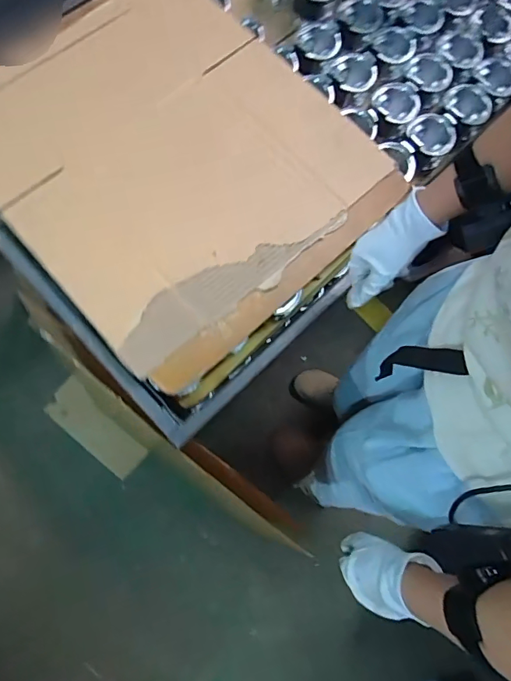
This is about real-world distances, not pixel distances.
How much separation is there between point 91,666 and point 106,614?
0.11m

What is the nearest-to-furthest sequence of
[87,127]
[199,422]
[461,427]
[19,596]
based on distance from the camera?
[461,427], [199,422], [87,127], [19,596]

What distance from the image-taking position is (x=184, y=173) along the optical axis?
0.81 metres

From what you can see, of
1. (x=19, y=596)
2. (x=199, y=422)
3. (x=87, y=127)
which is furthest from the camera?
(x=19, y=596)

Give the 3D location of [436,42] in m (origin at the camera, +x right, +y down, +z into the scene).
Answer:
(0.346, -0.574, 0.876)

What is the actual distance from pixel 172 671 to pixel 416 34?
150.7cm

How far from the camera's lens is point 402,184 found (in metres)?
0.78

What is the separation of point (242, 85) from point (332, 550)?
3.661 ft

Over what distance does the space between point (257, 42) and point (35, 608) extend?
1379 mm

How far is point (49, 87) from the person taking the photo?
709 millimetres

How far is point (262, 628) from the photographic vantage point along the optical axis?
1190mm

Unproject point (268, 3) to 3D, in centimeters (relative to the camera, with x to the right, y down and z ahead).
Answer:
(2.7, -73.8, 97.5)

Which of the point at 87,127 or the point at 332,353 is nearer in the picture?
the point at 87,127

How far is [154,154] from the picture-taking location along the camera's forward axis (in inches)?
30.77

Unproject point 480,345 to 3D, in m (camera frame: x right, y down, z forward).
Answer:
(0.188, 0.004, 0.393)

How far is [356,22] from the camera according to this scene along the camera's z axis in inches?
34.12

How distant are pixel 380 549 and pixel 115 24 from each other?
3.036 ft

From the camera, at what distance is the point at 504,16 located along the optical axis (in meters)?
0.90

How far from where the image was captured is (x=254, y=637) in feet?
3.88

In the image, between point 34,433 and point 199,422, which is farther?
point 34,433

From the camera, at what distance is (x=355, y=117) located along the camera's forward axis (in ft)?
2.59

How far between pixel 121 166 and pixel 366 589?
729 mm

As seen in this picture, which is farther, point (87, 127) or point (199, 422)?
point (87, 127)
